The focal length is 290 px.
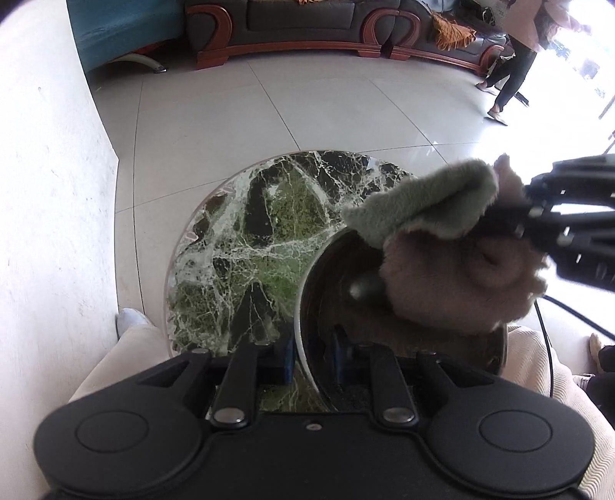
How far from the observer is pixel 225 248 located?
219 mm

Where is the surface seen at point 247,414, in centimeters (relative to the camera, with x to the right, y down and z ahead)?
(-1.6, 3.5, 5.9)

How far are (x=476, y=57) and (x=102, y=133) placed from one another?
2698mm

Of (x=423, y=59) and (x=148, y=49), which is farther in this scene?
(x=423, y=59)

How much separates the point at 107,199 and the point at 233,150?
496 mm

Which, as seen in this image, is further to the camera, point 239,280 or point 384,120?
point 384,120

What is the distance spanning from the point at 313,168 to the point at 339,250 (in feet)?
0.46

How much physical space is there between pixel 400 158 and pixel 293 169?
0.97 metres

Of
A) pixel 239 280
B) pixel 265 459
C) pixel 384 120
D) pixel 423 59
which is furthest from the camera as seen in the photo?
pixel 423 59

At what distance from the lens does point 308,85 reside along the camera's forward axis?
1.26m

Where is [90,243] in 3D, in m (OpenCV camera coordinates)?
(-0.576, -0.053, 0.566)

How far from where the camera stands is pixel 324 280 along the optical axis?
6.26 inches

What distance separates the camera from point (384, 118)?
3.977 feet

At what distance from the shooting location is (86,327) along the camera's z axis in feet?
1.49

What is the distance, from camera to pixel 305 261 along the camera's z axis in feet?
0.74

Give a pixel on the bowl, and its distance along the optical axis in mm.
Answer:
[327,307], 157 mm

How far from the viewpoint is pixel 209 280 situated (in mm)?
205

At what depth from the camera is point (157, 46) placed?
1124mm
